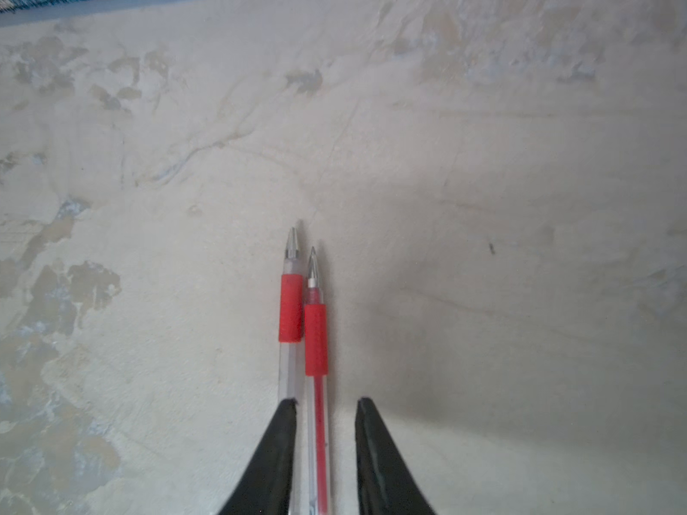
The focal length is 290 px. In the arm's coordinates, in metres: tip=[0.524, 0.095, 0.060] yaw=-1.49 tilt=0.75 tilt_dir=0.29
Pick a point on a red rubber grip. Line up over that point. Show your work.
Red rubber grip: pixel (292, 280)
Spot straight below the gripper: (338, 396)
Gap right in the image ≈ -0.021 m
Gap up in the image ≈ 0.049 m
Image right, in the arm's axes = (cos(yaw), sin(yaw)) = (cos(-1.49), sin(-1.49)) = (0.081, -0.997)
Image up, in the arm's axes = (-sin(yaw), cos(yaw)) = (0.997, 0.081)
Move = gap right × image right + gap up × image up = -0.021 × (0.081, -0.997) + 0.049 × (0.997, 0.081) = (0.047, 0.025) m
Target = tip + move = (0.524, 0.095) + (0.047, 0.025) = (0.571, 0.120) m
Distance to move = √(0.047² + 0.025²) = 0.053 m
Already lined up (within 0.02 m)? 0.053 ≥ 0.02, so no
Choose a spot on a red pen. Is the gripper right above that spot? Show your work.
Red pen: pixel (314, 308)
Spot straight below the gripper: (338, 396)
Gap right in the image ≈ -0.010 m
Gap up in the image ≈ 0.037 m
Image right, in the arm's axes = (cos(yaw), sin(yaw)) = (cos(-1.49), sin(-1.49)) = (0.081, -0.997)
Image up, in the arm's axes = (-sin(yaw), cos(yaw)) = (0.997, 0.081)
Move = gap right × image right + gap up × image up = -0.010 × (0.081, -0.997) + 0.037 × (0.997, 0.081) = (0.036, 0.013) m
Target = tip + move = (0.524, 0.095) + (0.036, 0.013) = (0.560, 0.108) m
Distance to move = √(0.036² + 0.013²) = 0.038 m
Lined up (within 0.02 m)? 0.038 ≥ 0.02, so no
